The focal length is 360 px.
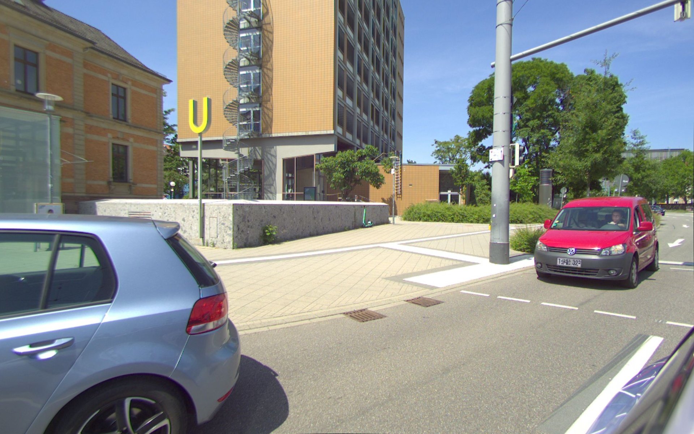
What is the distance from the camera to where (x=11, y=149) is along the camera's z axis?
11975 mm

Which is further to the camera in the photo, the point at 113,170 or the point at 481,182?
the point at 481,182

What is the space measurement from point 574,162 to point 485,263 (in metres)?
8.59

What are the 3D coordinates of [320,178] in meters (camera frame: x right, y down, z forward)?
(-2.25, -3.49, 37.54)

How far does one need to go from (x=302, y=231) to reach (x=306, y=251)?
3.75 meters

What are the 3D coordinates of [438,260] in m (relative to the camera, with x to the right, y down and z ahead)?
(2.60, 1.25, 9.71)

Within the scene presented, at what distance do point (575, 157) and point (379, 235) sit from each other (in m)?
8.43

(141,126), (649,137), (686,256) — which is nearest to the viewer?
(686,256)

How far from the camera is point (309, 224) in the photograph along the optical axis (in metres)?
14.6

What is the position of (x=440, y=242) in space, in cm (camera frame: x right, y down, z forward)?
(363, 105, 1330)

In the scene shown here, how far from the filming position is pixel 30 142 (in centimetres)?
1243

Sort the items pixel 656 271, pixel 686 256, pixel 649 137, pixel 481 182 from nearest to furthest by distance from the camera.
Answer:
pixel 656 271, pixel 686 256, pixel 649 137, pixel 481 182

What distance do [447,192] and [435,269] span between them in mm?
28008

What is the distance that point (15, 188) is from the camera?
12061 millimetres

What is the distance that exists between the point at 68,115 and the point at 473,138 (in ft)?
170

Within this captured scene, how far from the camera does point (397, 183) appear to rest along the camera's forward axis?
35826 millimetres

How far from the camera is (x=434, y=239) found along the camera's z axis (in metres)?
14.2

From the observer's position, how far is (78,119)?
22.1 m

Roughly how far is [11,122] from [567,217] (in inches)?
680

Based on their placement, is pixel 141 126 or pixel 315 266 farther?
pixel 141 126

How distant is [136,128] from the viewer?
26742 mm

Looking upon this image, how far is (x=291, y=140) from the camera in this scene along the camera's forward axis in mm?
34763

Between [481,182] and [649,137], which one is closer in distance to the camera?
[649,137]
